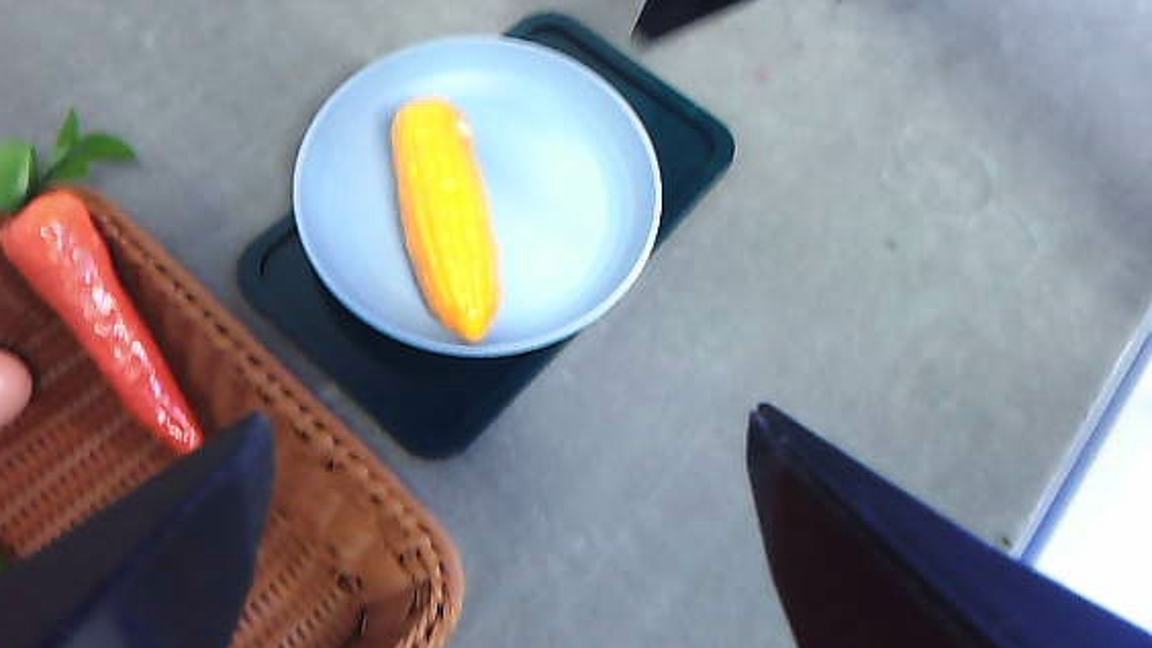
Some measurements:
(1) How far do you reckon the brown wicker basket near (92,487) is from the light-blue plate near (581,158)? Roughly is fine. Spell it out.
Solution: Three hundred ten millimetres
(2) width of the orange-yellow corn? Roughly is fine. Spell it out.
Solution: Forty-eight millimetres
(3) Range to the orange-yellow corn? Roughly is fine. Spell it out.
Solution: Four hundred ninety-one millimetres
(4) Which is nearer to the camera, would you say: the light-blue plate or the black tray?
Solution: The black tray
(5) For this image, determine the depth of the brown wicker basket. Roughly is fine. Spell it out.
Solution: Four hundred forty millimetres
